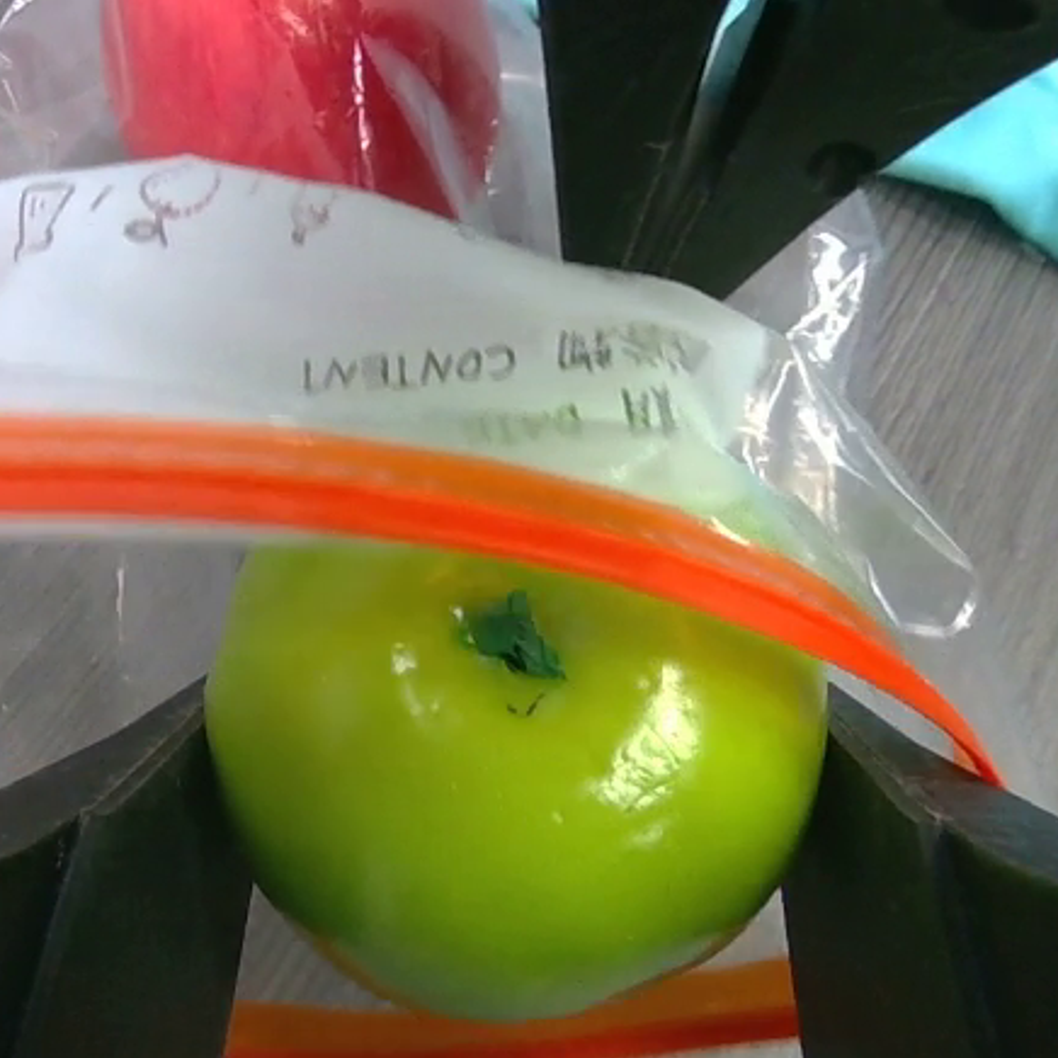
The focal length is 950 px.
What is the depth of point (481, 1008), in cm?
10.1
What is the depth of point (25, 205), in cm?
10.3
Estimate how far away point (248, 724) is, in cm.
10.1
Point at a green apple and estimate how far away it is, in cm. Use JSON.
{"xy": [518, 785], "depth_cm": 9.1}
